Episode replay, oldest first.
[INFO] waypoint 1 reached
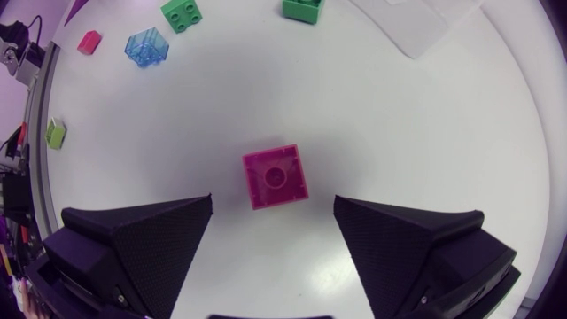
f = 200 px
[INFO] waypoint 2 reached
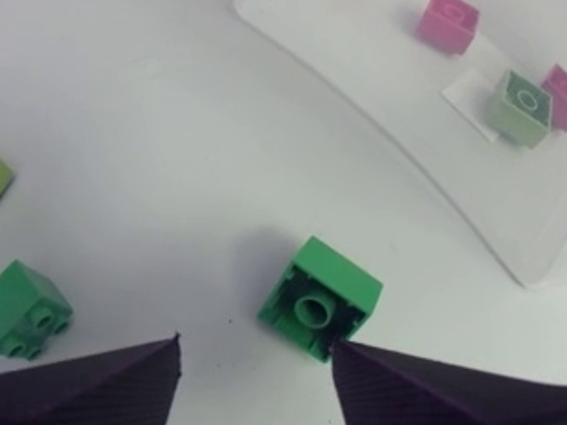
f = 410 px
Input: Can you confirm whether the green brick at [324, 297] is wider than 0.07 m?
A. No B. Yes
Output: A
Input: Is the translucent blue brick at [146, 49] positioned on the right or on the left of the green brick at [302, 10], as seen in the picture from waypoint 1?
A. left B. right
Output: A
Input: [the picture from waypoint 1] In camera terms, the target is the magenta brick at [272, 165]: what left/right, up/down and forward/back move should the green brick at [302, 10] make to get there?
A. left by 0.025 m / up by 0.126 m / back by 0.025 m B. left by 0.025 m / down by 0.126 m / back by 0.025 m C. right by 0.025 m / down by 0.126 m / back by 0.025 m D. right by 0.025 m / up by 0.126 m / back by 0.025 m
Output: B
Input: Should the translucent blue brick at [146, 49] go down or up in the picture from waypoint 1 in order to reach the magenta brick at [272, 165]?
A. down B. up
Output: A
